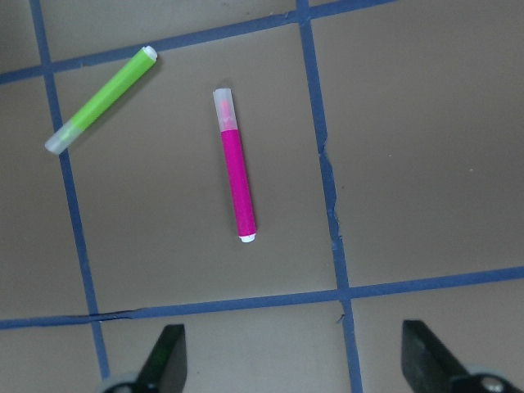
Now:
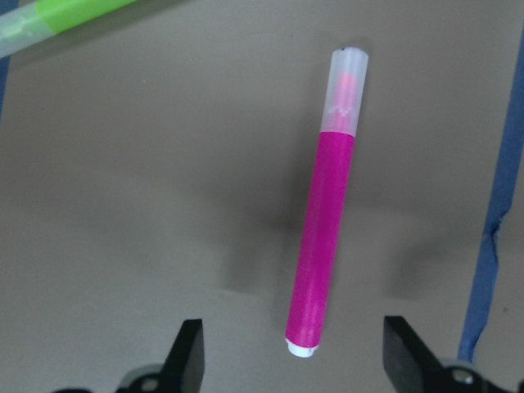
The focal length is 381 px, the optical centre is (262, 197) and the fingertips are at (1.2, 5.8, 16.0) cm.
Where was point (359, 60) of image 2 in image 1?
[225, 91]
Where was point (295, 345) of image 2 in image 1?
[244, 236]
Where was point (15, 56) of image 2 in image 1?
[69, 148]
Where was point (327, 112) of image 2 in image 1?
[219, 122]
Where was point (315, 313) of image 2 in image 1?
[249, 215]
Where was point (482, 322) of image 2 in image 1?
[334, 197]
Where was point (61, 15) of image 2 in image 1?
[85, 120]
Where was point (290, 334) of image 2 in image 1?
[240, 232]
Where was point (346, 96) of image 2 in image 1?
[226, 111]
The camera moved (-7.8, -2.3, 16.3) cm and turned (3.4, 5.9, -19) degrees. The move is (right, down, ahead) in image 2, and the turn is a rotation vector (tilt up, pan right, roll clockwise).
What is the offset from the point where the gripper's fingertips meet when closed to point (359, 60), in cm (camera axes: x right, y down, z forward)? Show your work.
Match in image 1: (225, 91)
Lens distortion: small
Corrected for the turn = (225, 91) rotated by (-3.4, -5.9, 19) degrees = (219, 101)
Shift in x = 219 − 359 = -140 px
Pixels from centre = 219 − 262 = -43 px
Depth = (focal length × move right − pixels from centre × move ahead) / shift = (381 × (-7.8) − (-43) × 16.3) / (-140) = (-2971.8 − (-700.9)) / (-140) = -2270.9 / (-140) = 16.2 cm
Right of the camera = (x − centre x) × depth / focal length = (359 − 262) × 16.2 / 381 = 4.1 cm
Down from the camera = (y − centre y) × depth / focal length = (60 − 197) × 16.2 / 381 = -5.8 cm
From the fingertips = (right, down, depth) − fingertips = (4.1, -5.8, 16.2) − (1.2, 5.8, 16.0) = (2.9, -11.6, 0.2) cm
Is that point where the fingertips would close? no
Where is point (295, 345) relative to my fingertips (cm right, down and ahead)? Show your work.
Match in image 1: (244, 236)
Lens distortion: small
Corrected for the turn = (244, 236) rotated by (-3.4, -5.9, 19) degrees = (189, 245)
Shift in x = 189 − 295 = -106 px
Pixels from centre = 189 − 262 = -73 px
Depth = (focal length × move right − pixels from centre × move ahead) / shift = (381 × (-7.8) − (-73) × 16.3) / (-106) = (-2971.8 − (-1189.9)) / (-106) = -1781.9 / (-106) = 16.8 cm
Right of the camera = (x − centre x) × depth / focal length = (295 − 262) × 16.8 / 381 = 1.5 cm
Down from the camera = (y − centre y) × depth / focal length = (345 − 197) × 16.8 / 381 = 6.5 cm
From the fingertips = (right, down, depth) − fingertips = (1.5, 6.5, 16.8) − (1.2, 5.8, 16.0) = (0.3, 0.7, 0.8) cm
Is that point where the fingertips would close? maybe
